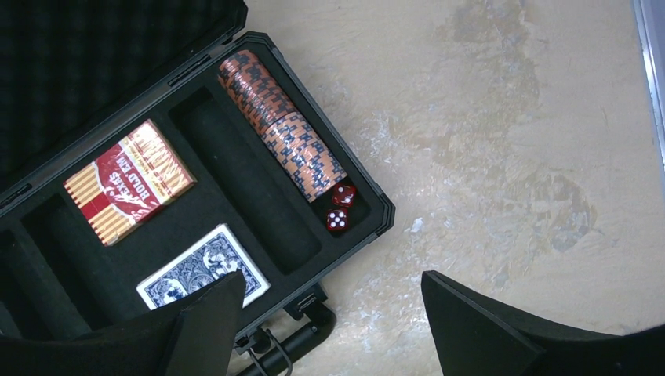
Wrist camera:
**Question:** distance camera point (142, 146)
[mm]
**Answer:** Maybe 280 mm.

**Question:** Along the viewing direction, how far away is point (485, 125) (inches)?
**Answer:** 13.4 in from the camera.

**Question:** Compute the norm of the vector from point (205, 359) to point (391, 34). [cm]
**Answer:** 33.8 cm

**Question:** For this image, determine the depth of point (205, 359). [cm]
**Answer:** Point (205, 359) sits about 9.8 cm away.

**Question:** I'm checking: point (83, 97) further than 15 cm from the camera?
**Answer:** Yep

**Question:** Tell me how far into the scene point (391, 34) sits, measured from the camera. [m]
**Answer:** Around 0.346 m.

